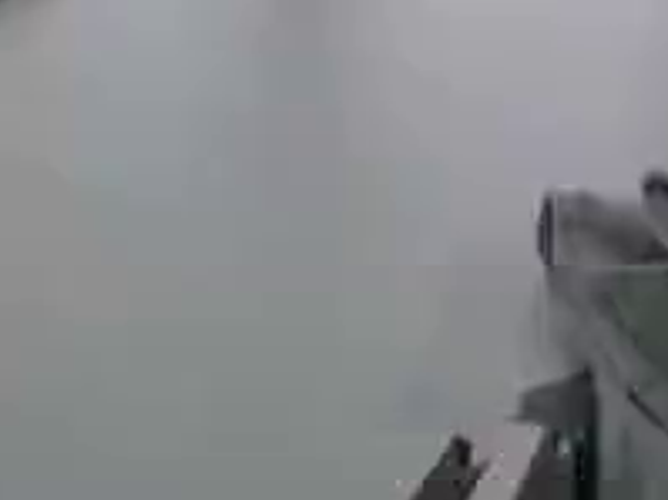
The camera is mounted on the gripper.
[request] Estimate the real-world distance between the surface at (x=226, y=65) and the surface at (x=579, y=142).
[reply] Straight line: 12.7 centimetres.
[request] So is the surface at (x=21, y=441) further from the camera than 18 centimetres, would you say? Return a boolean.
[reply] true
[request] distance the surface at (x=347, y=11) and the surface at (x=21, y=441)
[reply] That's roughly 26.5 centimetres.
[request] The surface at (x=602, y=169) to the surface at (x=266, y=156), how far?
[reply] Best guess: 9.8 centimetres.
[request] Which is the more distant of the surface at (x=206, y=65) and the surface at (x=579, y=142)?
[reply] Looks like the surface at (x=206, y=65).
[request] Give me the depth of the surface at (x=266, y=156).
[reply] 33.4 centimetres from the camera.
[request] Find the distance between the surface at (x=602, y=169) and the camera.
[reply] It's about 32.4 centimetres away.
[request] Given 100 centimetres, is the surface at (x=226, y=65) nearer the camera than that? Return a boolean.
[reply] true
